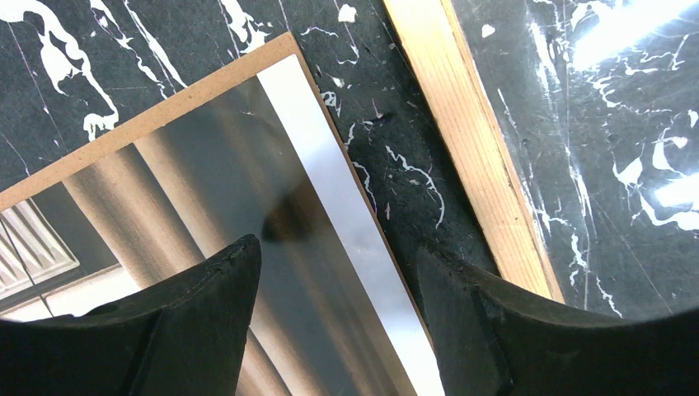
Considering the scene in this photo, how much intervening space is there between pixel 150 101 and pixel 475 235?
146 mm

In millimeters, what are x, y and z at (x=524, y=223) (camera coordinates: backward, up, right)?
(-120, -7, 62)

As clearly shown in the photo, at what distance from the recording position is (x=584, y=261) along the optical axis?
0.142 m

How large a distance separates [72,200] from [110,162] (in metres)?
0.031

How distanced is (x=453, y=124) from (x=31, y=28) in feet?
0.565

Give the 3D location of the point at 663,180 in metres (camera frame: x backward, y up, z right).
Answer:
(-0.128, 0.008, 0.117)

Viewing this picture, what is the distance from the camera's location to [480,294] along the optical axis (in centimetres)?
8.6

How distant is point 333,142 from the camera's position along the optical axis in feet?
0.438

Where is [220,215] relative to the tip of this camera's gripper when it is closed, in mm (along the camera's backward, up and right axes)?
(-7, 11, -51)

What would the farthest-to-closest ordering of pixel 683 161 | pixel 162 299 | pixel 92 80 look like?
pixel 92 80
pixel 683 161
pixel 162 299

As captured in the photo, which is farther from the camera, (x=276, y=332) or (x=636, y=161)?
(x=276, y=332)

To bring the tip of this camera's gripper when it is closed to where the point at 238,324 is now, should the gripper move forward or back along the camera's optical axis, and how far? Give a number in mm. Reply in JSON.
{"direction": "back", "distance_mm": 30}

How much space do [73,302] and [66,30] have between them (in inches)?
5.27

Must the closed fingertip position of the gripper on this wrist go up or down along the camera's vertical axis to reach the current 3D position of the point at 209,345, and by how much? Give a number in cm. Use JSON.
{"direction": "down", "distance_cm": 2.0}

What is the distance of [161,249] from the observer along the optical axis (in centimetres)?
16.7

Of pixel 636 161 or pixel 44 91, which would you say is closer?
pixel 636 161

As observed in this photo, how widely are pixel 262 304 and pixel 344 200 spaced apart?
6.8cm

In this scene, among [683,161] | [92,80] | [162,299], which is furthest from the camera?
[92,80]

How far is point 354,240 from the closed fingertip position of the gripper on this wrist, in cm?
0.7

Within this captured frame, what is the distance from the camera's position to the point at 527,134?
0.129 m

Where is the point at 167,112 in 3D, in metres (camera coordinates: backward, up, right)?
(-0.145, 0.036, -0.072)

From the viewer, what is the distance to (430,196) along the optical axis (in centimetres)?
14.3

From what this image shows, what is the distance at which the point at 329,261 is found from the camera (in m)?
0.155

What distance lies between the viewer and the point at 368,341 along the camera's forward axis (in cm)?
16.7

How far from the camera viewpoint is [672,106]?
120 millimetres

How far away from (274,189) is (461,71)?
0.083 meters
